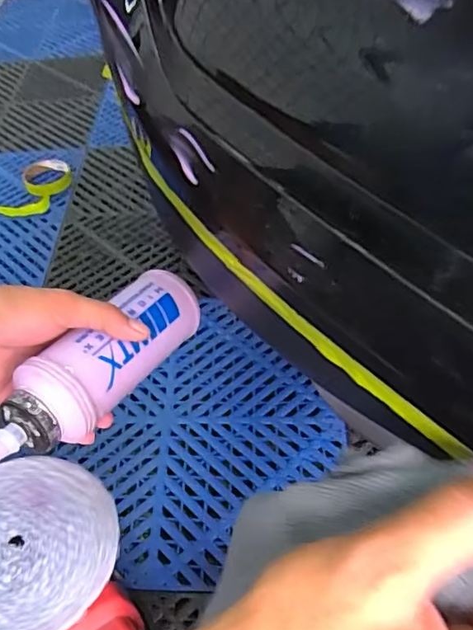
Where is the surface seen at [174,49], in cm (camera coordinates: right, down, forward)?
(-3.1, -11.5, 28.4)

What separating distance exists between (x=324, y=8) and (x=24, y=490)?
0.351 m

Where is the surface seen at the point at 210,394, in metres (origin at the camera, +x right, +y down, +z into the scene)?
(-0.034, 0.101, 0.648)

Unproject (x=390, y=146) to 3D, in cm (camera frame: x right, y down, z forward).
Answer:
(5.0, -5.2, 20.8)

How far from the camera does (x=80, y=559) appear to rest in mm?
355

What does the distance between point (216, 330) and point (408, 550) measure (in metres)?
0.579

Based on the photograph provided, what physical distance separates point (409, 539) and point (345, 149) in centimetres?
13.9

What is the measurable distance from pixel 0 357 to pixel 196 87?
0.671ft

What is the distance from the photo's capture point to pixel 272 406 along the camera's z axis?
0.633 m

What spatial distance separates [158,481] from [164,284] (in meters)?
0.248

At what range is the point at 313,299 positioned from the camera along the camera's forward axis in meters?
0.241

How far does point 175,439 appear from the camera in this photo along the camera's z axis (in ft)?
1.976

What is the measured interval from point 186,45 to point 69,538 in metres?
0.306

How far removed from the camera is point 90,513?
14.97 inches

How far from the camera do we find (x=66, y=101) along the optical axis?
3.981 ft

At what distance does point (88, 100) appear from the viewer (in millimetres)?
1249

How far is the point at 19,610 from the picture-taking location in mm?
329

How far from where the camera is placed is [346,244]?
0.220 meters
